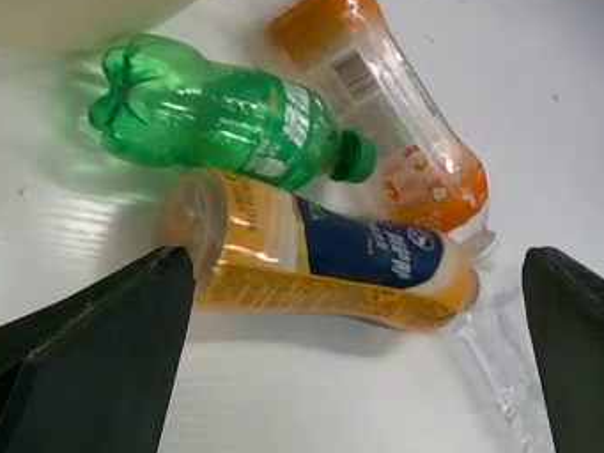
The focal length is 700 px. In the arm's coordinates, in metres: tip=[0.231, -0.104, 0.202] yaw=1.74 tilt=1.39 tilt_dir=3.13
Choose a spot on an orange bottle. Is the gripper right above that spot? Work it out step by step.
Orange bottle: at (335, 36)
Where the gripper would land: (36, 372)
Error right in the picture: about 0.113 m
Error up in the picture: about 0.196 m
Picture right, in the arm's axes = (cos(yaw), sin(yaw)) = (cos(1.74), sin(1.74)) = (-0.168, 0.986)
Picture up, in the arm's axes = (-sin(yaw), cos(yaw)) = (-0.986, -0.168)
Move = error right * picture right + error up * picture up = 0.113 * (-0.168, 0.986) + 0.196 * (-0.986, -0.168) = (-0.212, 0.078) m
Goal = tip + move = (0.231, -0.104) + (-0.212, 0.078) = (0.019, -0.026) m
Distance to move = sqrt((-0.212)^2 + 0.078^2) = 0.226 m
Lined up (within 0.02 m)? 0.226 >= 0.02, so no
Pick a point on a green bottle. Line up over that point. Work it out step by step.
Green bottle: at (186, 110)
Where the gripper would land: (36, 372)
Error right in the picture: about 0.028 m
Error up in the picture: about 0.114 m
Picture right, in the arm's axes = (cos(yaw), sin(yaw)) = (cos(1.74), sin(1.74)) = (-0.168, 0.986)
Picture up, in the arm's axes = (-sin(yaw), cos(yaw)) = (-0.986, -0.168)
Move = error right * picture right + error up * picture up = 0.028 * (-0.168, 0.986) + 0.114 * (-0.986, -0.168) = (-0.117, 0.008) m
Goal = tip + move = (0.231, -0.104) + (-0.117, 0.008) = (0.114, -0.096) m
Distance to move = sqrt((-0.117)^2 + 0.008^2) = 0.117 m
Lined up to begin with (within 0.02 m)? 0.117 >= 0.02, so no
